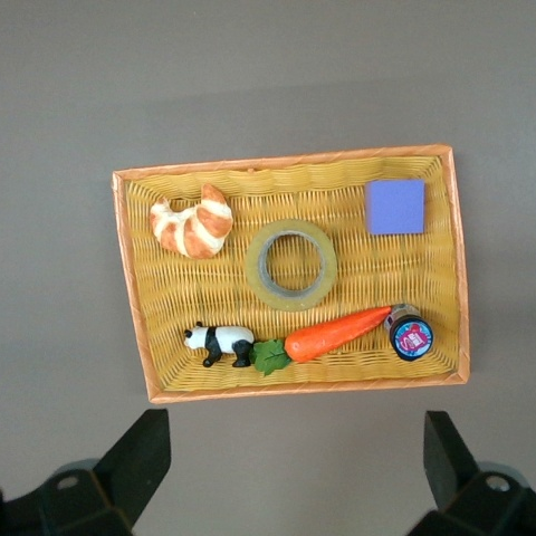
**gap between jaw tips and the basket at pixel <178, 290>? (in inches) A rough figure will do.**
Distance is 18in.

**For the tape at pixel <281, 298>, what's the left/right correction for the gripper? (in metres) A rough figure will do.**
Roughly 0.04m to the left.

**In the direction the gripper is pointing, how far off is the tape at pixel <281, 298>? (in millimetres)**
358mm more.

